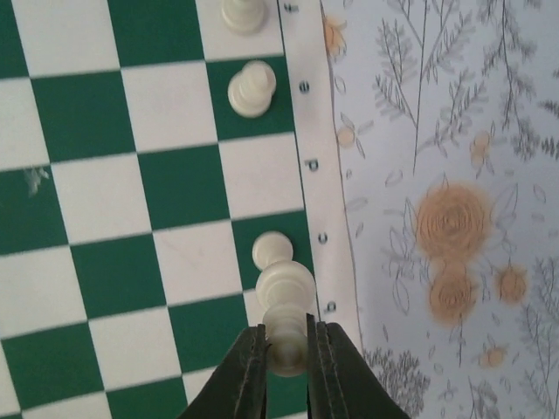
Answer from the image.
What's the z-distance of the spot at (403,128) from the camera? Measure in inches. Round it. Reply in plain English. Looks like 8 inches.
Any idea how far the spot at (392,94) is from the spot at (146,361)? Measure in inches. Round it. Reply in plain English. Best guess: 7 inches.
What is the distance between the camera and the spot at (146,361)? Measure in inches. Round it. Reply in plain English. I'd say 7 inches.
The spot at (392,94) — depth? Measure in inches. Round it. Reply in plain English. It's roughly 7 inches from the lens.
